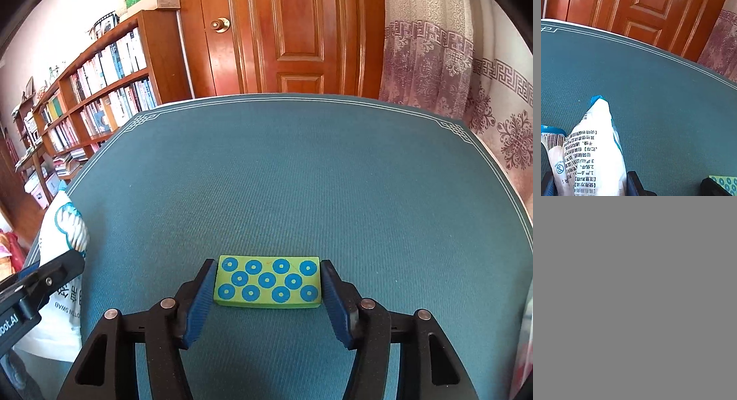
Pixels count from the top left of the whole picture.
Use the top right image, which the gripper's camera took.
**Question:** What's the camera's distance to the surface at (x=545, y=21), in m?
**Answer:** 0.381 m

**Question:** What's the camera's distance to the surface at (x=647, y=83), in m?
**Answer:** 0.304 m

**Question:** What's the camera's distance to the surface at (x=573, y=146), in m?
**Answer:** 0.097 m

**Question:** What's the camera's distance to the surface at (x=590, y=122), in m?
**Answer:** 0.103 m

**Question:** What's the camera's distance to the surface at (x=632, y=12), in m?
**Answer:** 0.850 m

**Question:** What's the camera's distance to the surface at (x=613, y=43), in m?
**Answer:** 0.382 m

